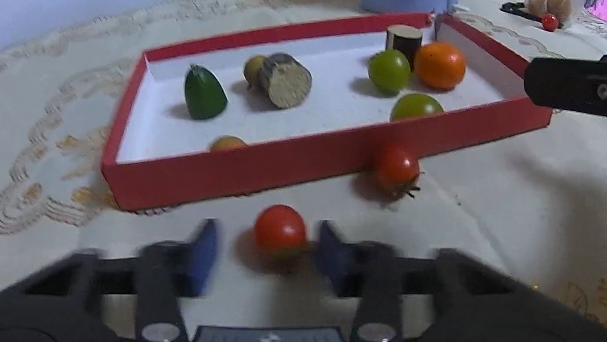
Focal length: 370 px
Measured against the red box @ (171,178), the orange @ (440,64) falls to the right in the image.
Measured against the dark green fruit @ (204,96), the orange @ (440,64) falls to the right in the image.
Looking at the image, the dark green fruit @ (204,96) is positioned relative to the red box @ (171,178) in this vertical direction: up.
The way the orange @ (440,64) must go, vertically in the frame, to land at the red box @ (171,178) is down.
